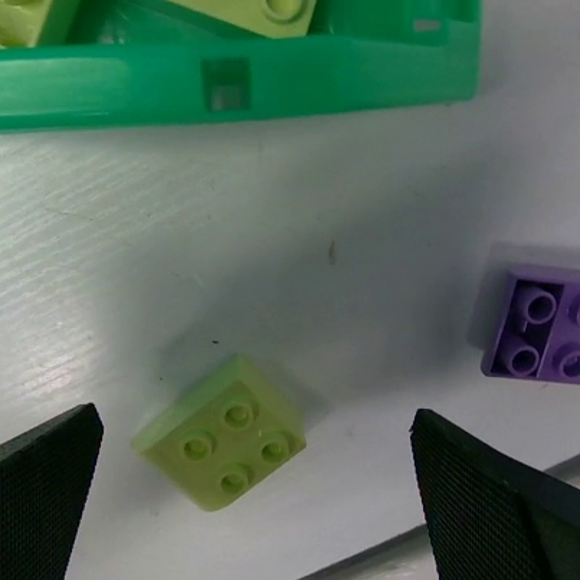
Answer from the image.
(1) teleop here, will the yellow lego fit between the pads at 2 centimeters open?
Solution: No
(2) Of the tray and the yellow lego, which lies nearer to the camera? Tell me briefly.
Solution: The tray is closest.
